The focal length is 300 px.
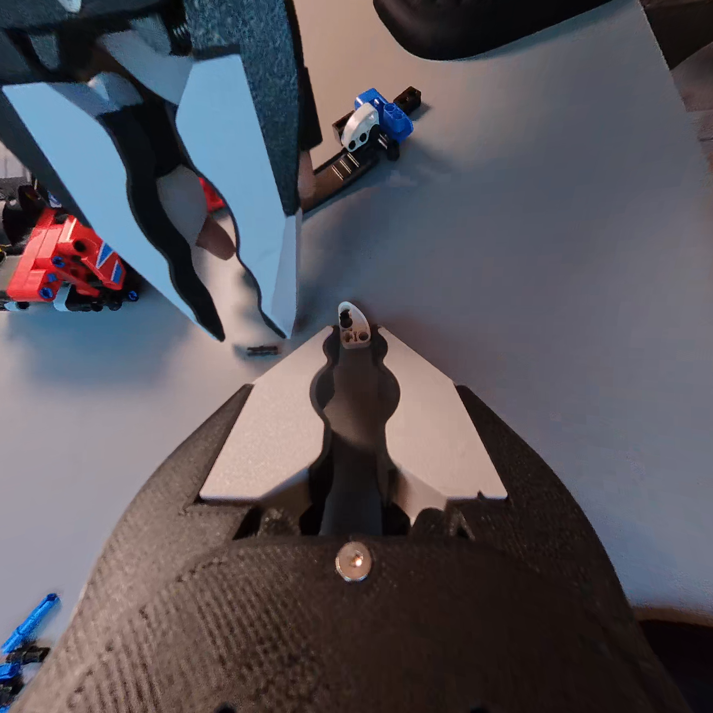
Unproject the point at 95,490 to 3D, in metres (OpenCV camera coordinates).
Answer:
(-0.132, 0.067, 0.151)

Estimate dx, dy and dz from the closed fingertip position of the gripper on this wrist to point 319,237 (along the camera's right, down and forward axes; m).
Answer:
(-0.022, -0.057, 0.027)

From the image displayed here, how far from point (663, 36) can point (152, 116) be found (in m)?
0.41

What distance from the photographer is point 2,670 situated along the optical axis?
0.13 meters

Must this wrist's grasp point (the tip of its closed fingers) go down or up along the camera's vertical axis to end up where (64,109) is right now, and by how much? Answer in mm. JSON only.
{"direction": "up", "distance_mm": 57}

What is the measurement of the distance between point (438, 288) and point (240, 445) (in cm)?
12.7

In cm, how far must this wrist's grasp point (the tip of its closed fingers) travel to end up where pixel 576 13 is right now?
26.9

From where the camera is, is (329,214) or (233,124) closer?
(233,124)

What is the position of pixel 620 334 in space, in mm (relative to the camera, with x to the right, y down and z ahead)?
(125, -11, 141)

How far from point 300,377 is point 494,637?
7.5 cm

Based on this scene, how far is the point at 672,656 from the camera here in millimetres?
97

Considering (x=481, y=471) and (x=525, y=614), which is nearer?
(x=525, y=614)

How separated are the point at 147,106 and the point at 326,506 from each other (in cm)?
17.4

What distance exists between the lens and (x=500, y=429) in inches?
3.15

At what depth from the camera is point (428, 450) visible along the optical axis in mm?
74

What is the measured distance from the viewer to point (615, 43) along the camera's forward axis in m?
0.19

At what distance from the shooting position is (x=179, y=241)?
12.3 cm

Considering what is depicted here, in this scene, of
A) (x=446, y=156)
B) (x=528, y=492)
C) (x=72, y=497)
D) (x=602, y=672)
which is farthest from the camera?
(x=446, y=156)

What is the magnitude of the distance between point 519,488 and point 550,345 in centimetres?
10.3

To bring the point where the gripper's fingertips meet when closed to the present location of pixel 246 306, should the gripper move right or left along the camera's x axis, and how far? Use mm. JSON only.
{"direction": "left", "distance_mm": 63}

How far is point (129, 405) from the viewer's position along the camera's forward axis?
0.532 ft

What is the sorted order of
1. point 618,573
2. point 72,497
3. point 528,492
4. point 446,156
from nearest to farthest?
point 528,492
point 618,573
point 72,497
point 446,156

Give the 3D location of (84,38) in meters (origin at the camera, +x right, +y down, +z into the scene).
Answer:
(-0.075, -0.087, 0.082)

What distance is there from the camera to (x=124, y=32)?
3.52 inches

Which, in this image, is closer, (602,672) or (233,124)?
(602,672)

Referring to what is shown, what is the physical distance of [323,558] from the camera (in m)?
0.05

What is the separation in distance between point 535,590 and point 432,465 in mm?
28
